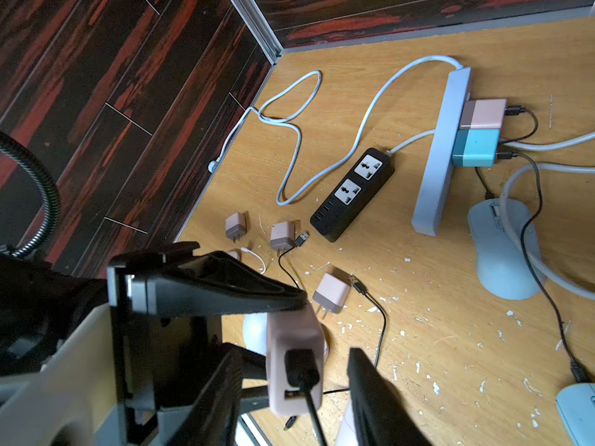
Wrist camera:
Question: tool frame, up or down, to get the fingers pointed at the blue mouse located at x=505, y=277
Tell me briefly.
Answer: Move down.

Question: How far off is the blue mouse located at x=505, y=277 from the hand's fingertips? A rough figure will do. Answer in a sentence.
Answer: From the end effector fingertips to the blue mouse located at x=505, y=277 it is 29 centimetres.

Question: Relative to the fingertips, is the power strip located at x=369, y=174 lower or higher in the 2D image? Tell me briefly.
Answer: The power strip located at x=369, y=174 is higher in the 2D image.

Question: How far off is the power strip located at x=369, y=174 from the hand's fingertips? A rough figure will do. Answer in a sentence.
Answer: From the end effector fingertips to the power strip located at x=369, y=174 it is 35 centimetres.

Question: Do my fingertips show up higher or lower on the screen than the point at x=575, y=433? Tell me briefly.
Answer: In the picture, the fingertips appear higher than the point at x=575, y=433.

